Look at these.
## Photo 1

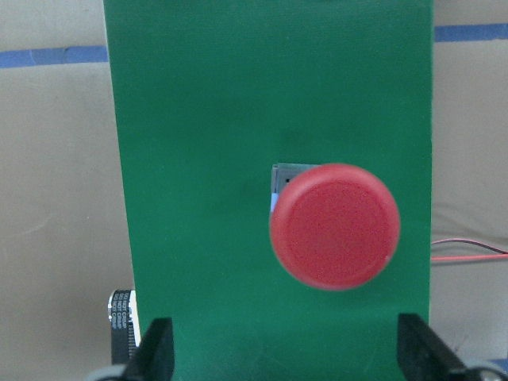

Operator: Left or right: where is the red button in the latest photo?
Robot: right
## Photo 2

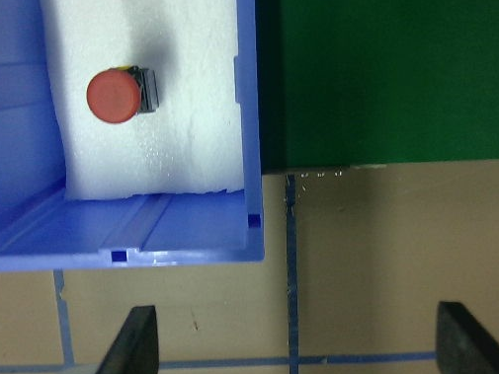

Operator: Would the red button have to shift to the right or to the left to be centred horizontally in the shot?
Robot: right
